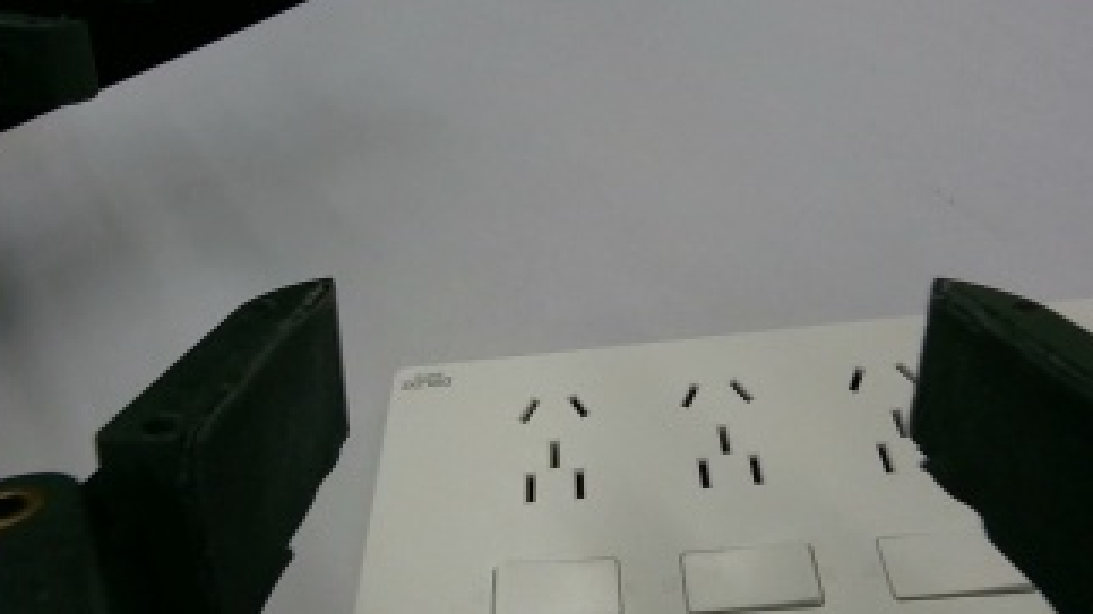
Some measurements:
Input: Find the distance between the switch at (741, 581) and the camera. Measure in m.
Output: Roughly 0.163 m.
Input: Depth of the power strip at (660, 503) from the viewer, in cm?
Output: Roughly 17.9 cm.
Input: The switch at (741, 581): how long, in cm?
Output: Roughly 2.8 cm.
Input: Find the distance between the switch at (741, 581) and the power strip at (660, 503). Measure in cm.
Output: Roughly 2.6 cm.
